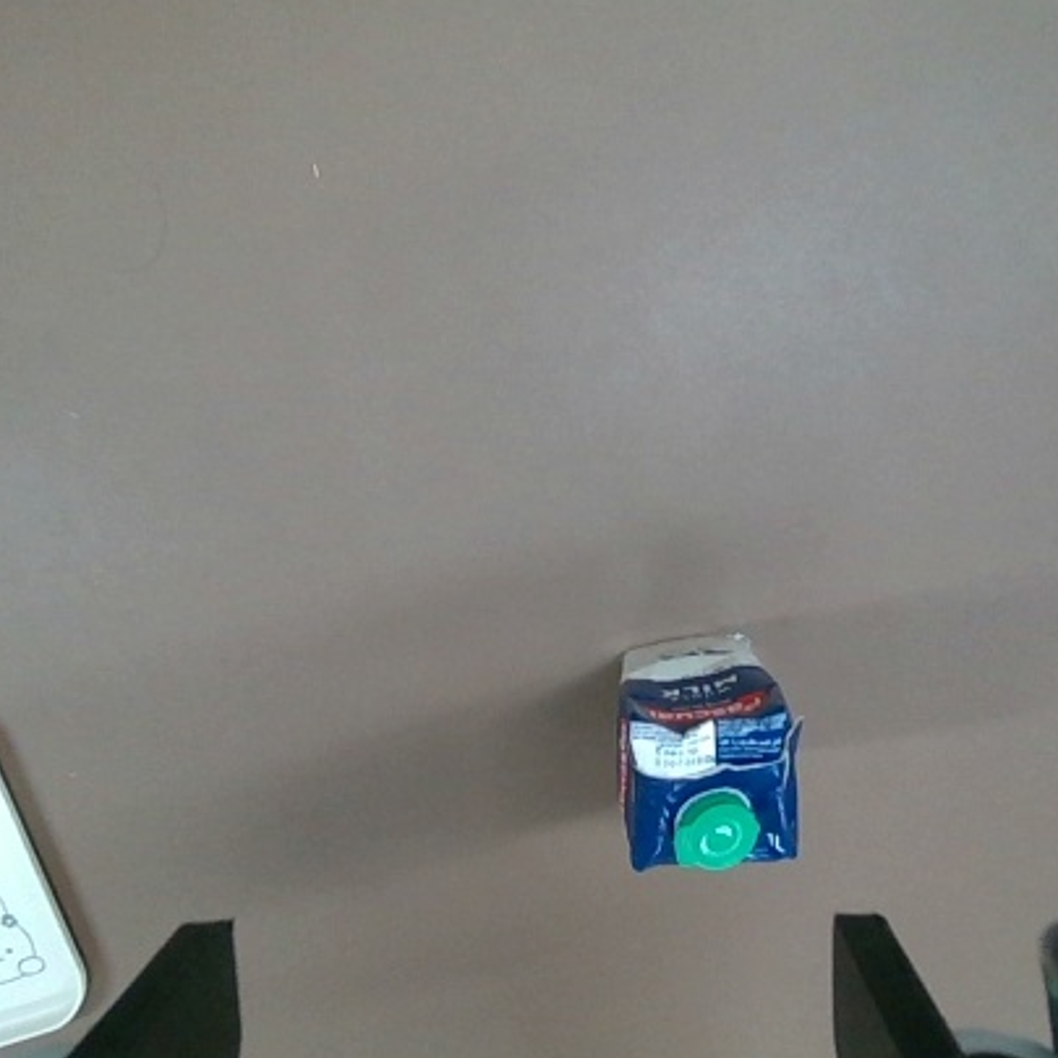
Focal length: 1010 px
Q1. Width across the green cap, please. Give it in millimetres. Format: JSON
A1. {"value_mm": 34}

